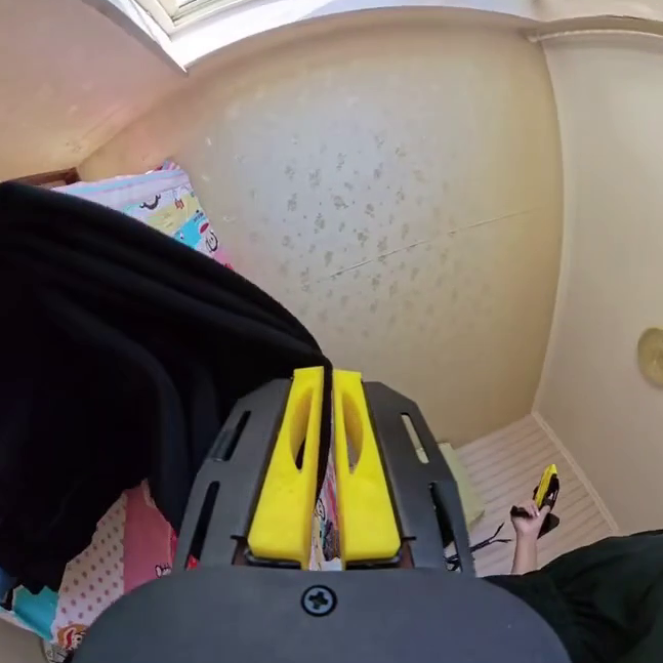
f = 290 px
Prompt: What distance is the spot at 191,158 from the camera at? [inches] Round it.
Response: 58in.

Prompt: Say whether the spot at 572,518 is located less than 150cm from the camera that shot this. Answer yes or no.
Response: No.

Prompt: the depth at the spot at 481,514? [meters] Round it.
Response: 2.66m.

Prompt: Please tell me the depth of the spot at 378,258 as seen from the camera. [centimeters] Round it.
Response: 200cm.

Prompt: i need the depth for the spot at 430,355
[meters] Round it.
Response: 2.53m.

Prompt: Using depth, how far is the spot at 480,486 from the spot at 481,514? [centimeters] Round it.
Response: 38cm.

